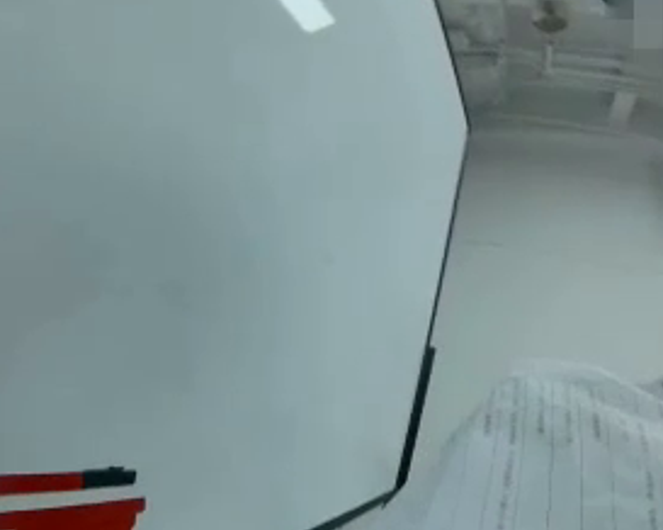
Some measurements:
The depth of pixel (287,365) is 14.0 in.
The depth of pixel (214,485) is 10.6 in.
The depth of pixel (431,181) is 27.1 in.
The depth of pixel (76,502) is 6.8 in.
The depth of pixel (71,190) is 7.2 in.
